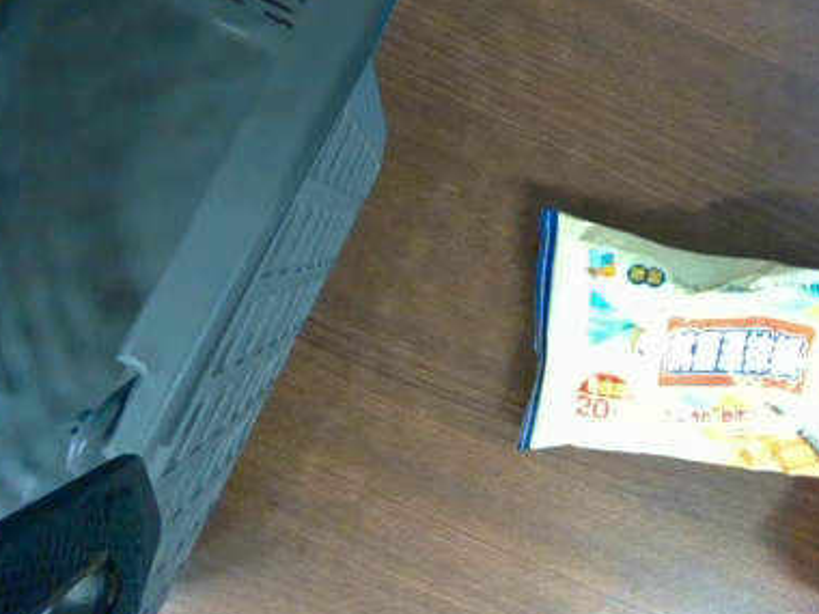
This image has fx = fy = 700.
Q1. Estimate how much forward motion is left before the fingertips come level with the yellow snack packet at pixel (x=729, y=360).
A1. 0.245 m forward.

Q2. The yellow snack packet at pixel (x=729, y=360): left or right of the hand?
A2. My answer: right.

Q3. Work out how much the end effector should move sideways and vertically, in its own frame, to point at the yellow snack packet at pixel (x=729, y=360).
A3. The gripper should go 0.124 m right and 0.154 m down.

